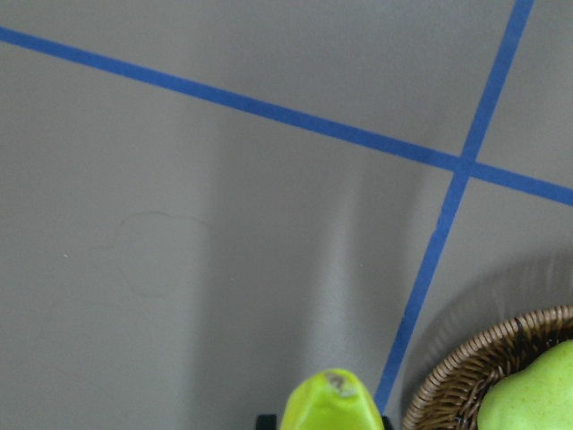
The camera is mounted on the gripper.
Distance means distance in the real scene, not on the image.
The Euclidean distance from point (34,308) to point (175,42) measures 25.3 centimetres.
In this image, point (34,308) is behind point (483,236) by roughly 7.9 centimetres.
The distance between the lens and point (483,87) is 25.9 centimetres.
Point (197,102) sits 29.6 centimetres from the camera.
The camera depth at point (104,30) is 30.0 centimetres.
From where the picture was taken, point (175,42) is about 29.2 centimetres away.
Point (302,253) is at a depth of 30.0 centimetres.
